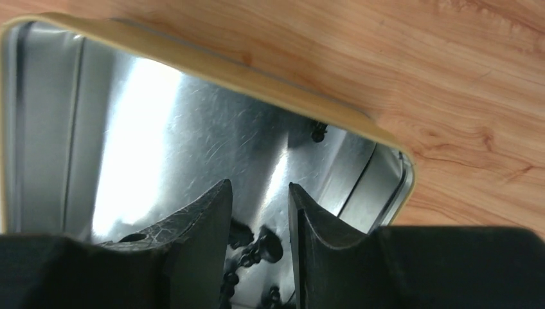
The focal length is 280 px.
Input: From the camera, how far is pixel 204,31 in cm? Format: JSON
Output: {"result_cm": 15.3}
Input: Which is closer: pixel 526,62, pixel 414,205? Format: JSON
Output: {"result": "pixel 526,62"}
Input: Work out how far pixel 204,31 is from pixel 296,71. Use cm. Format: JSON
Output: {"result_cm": 5.6}
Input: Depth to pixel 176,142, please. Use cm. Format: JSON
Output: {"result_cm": 17.7}
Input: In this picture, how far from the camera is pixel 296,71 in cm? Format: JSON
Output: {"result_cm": 16.1}
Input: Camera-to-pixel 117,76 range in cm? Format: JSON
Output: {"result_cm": 16.1}
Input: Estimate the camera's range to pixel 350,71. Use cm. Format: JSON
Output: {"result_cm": 16.1}
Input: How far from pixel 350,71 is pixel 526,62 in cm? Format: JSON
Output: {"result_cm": 10.1}
